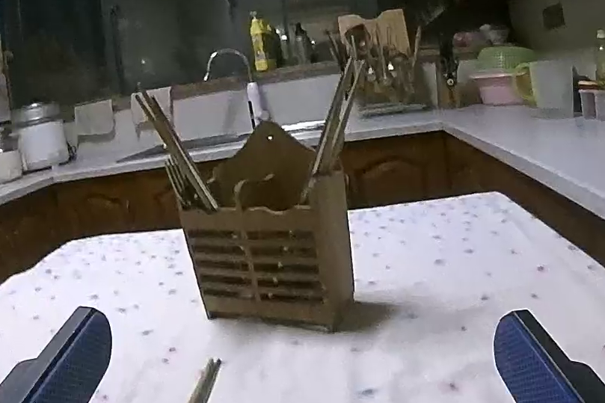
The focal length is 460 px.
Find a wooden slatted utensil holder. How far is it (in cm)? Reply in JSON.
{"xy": [271, 256], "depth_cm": 39.9}
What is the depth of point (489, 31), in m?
1.859
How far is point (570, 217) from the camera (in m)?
0.552
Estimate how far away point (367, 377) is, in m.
0.313
